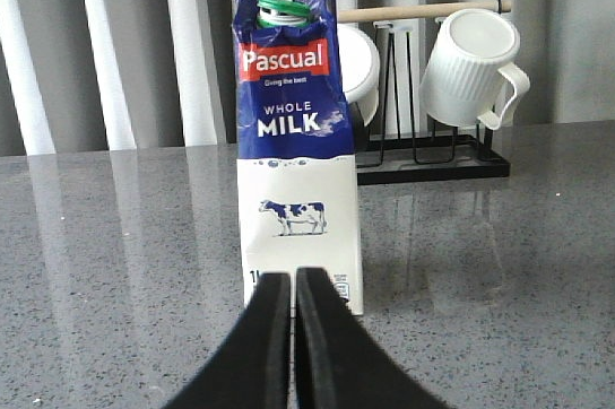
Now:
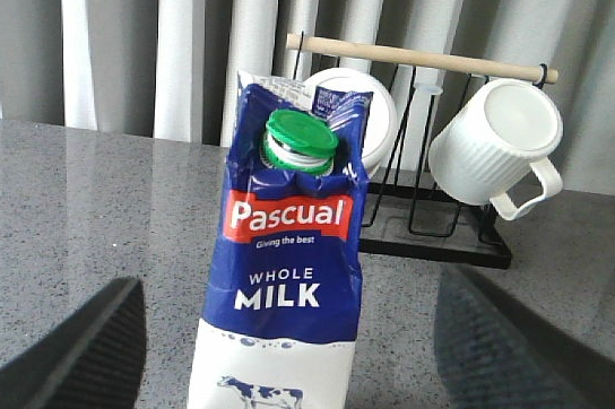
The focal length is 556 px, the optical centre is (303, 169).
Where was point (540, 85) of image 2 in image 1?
[498, 13]
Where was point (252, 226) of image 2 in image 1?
[258, 67]
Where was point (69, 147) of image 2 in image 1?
[115, 160]
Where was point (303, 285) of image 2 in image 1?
[305, 115]
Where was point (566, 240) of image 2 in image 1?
[562, 153]
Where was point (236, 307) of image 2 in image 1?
[260, 135]
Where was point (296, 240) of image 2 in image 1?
[293, 80]
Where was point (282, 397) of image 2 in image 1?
[308, 212]
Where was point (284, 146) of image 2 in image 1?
[271, 12]
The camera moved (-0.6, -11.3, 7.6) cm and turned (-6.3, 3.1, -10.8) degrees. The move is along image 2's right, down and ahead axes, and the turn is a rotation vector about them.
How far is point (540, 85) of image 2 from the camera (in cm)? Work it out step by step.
Match in image 1: (498, 13)
Lens distortion: small
With the camera's turn undone = (498, 13) rotated by (6.3, -3.1, 10.8) degrees = (503, -13)
Disparity in y = -13 - 85 = -98 px
Pixels from centre = -13 - 169 = -182 px
Depth = (focal length · move down - pixels from centre · move ahead) / disparity = (556 · (-11.3) - (-182) · 7.6) / (-98) = (-6282.8 - (-1383.2)) / (-98) = -4899.6 / (-98) = 50.0 cm
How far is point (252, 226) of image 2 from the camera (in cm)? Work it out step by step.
Match in image 1: (258, 67)
Lens distortion: small
With the camera's turn undone = (258, 67) rotated by (6.3, -3.1, 10.8) degrees = (253, -8)
Disparity in y = -8 - 226 = -234 px
Pixels from centre = -8 - 169 = -177 px
Depth = (focal length · move down - pixels from centre · move ahead) / disparity = (556 · (-11.3) - (-177) · 7.6) / (-234) = (-6282.8 - (-1345.2)) / (-234) = -4937.6 / (-234) = 21.1 cm
